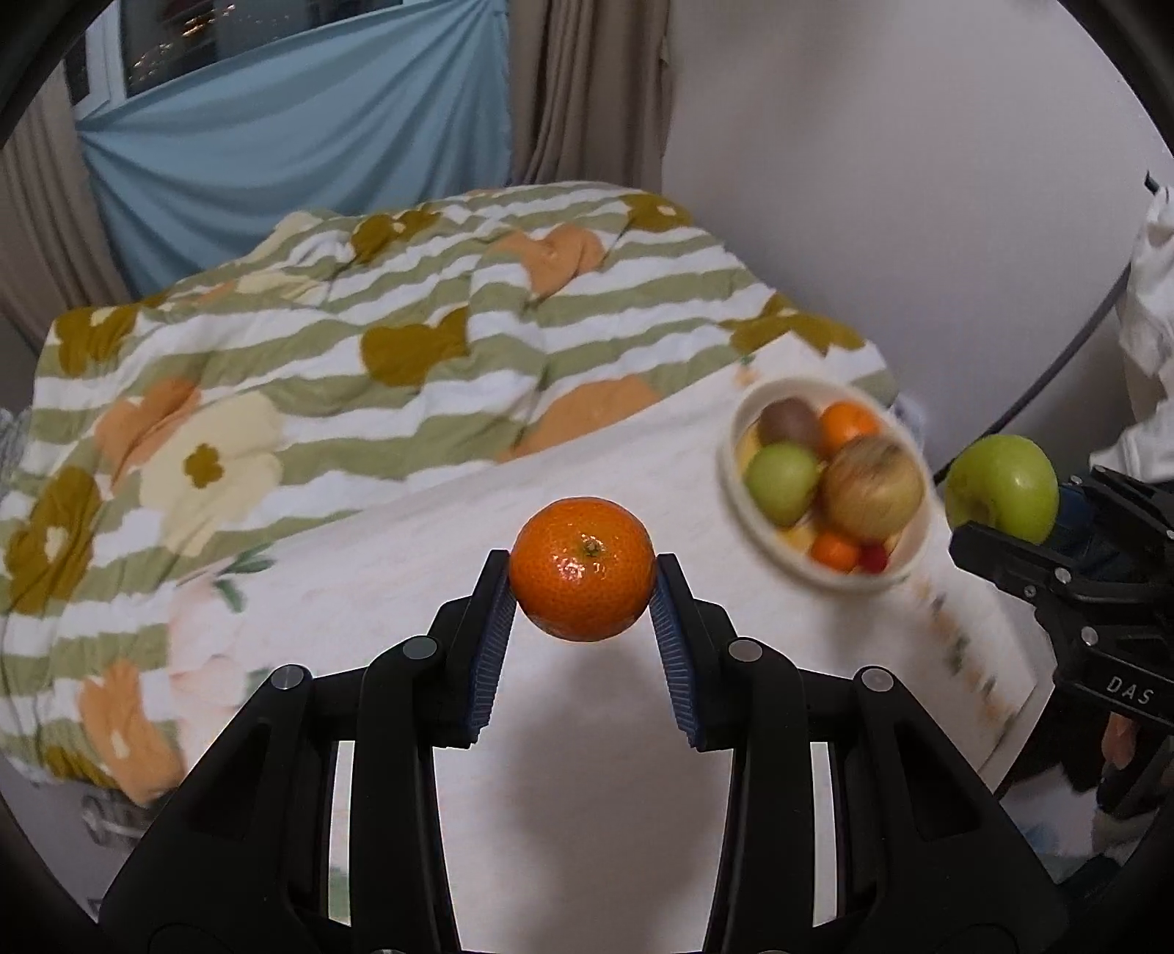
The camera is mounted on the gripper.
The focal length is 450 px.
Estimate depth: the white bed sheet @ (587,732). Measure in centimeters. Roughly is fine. 23 centimeters
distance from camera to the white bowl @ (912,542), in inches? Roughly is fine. 11 inches
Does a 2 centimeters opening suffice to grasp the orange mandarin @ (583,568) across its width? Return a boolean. false
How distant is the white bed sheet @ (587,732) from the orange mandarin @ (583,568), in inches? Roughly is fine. 8 inches
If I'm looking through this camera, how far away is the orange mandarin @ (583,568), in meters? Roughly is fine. 0.10 meters
